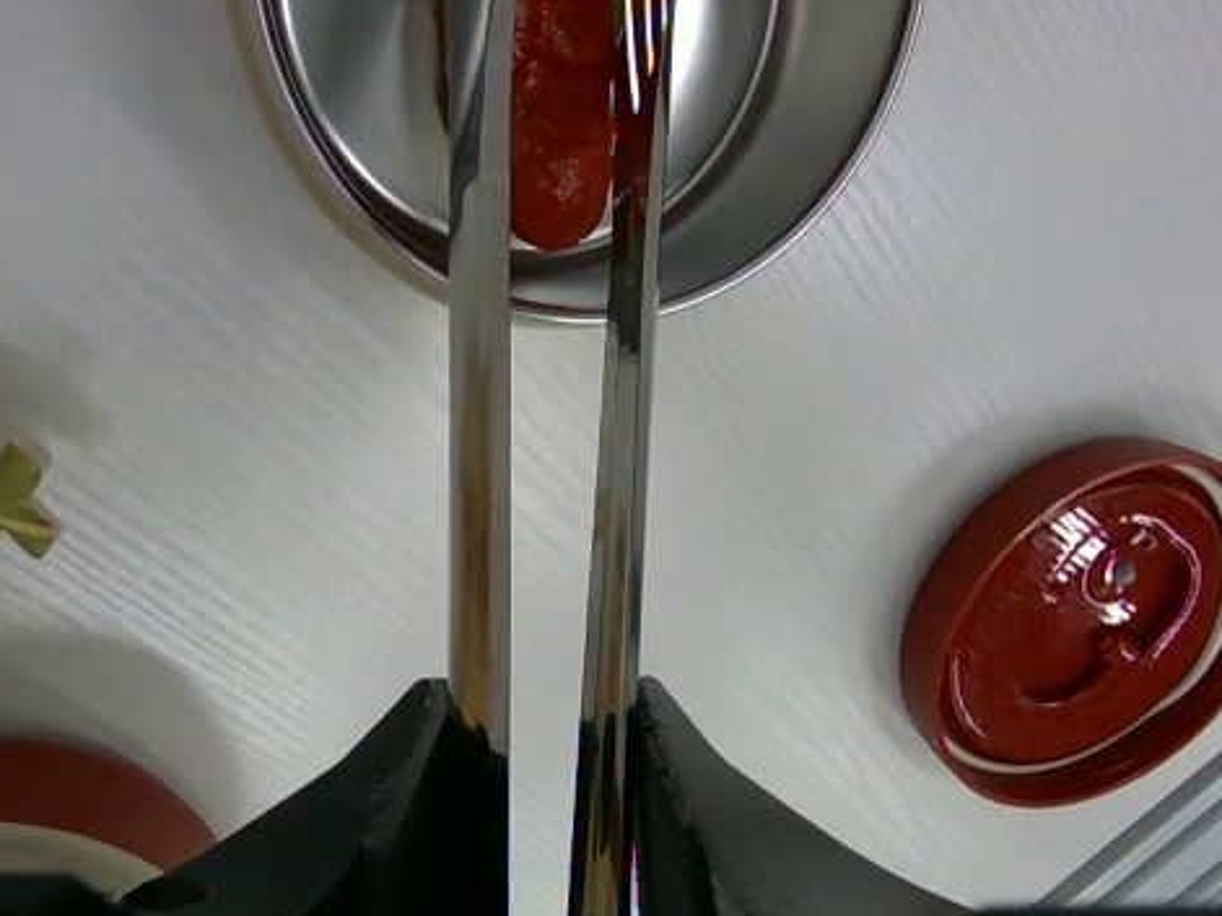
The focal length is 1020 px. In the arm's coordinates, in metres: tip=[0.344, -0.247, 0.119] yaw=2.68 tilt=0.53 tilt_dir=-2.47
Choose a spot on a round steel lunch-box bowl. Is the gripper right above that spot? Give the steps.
Round steel lunch-box bowl: at (795, 37)
Spot straight below the gripper: (437, 491)
Gap right in the picture ≈ 0.076 m
Gap up in the picture ≈ 0.097 m
Picture right, in the arm's axes = (cos(yaw), sin(yaw)) = (cos(2.68), sin(2.68)) = (-0.895, 0.445)
Picture up, in the arm's axes = (-sin(yaw), cos(yaw)) = (-0.445, -0.895)
Move = gap right * picture right + gap up * picture up = 0.076 * (-0.895, 0.445) + 0.097 * (-0.445, -0.895) = (-0.111, -0.053) m
Target = tip + move = (0.344, -0.247) + (-0.111, -0.053) = (0.233, -0.300) m
Length of the move = sqrt((-0.111)^2 + (-0.053)^2) = 0.123 m
Lined up (within 0.02 m)? 0.123 >= 0.02, so no
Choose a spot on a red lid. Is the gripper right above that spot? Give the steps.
Red lid: at (1096, 611)
Spot straight below the gripper: (437, 491)
Gap right in the picture ≈ 0.198 m
Gap up in the picture ≈ -0.054 m
Picture right, in the arm's axes = (cos(yaw), sin(yaw)) = (cos(2.68), sin(2.68)) = (-0.895, 0.445)
Picture up, in the arm's axes = (-sin(yaw), cos(yaw)) = (-0.445, -0.895)
Move = gap right * picture right + gap up * picture up = 0.198 * (-0.895, 0.445) + (-0.054) * (-0.445, -0.895) = (-0.153, 0.136) m
Target = tip + move = (0.344, -0.247) + (-0.153, 0.136) = (0.191, -0.111) m
Length of the move = sqrt((-0.153)^2 + 0.136^2) = 0.205 m
Lined up (within 0.02 m)? 0.205 >= 0.02, so no
